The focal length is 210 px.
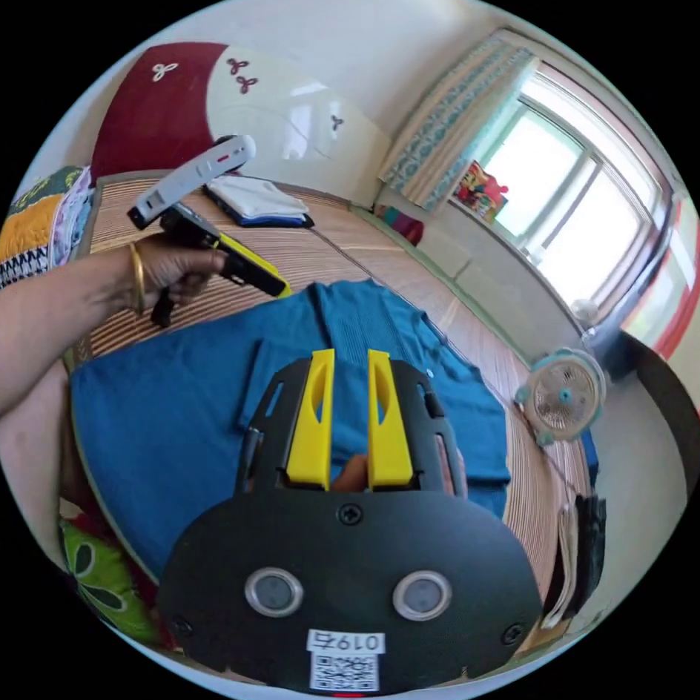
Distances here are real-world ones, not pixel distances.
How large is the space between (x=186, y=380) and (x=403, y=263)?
158.6 cm

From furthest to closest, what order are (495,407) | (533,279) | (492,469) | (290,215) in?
(533,279) → (290,215) → (495,407) → (492,469)

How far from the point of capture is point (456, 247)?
2.157 metres

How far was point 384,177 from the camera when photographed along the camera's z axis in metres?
2.222

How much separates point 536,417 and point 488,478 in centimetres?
71.4

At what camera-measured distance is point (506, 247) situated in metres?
1.814

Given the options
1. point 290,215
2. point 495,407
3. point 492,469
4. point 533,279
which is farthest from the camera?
point 533,279

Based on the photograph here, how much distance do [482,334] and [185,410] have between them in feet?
5.539

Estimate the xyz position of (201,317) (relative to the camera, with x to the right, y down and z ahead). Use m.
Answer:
(-0.365, -0.082, 0.435)

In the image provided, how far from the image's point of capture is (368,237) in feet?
5.255

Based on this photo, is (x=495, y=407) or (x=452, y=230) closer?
(x=495, y=407)

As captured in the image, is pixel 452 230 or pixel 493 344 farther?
pixel 452 230

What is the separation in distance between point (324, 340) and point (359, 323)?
0.517 feet

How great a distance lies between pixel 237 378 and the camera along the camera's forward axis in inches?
15.19

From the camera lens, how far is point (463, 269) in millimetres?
2176

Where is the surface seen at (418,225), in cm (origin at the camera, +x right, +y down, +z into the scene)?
(86.6, -159.0, 230.8)

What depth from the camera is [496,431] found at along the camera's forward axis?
22.58 inches

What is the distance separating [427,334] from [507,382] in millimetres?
721

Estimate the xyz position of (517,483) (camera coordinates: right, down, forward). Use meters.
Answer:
(0.577, 0.456, 0.489)

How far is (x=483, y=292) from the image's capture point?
2119mm

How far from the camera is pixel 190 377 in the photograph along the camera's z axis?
0.339m

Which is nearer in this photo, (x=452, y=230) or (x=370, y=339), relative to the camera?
(x=370, y=339)

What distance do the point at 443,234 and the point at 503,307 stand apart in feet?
3.697
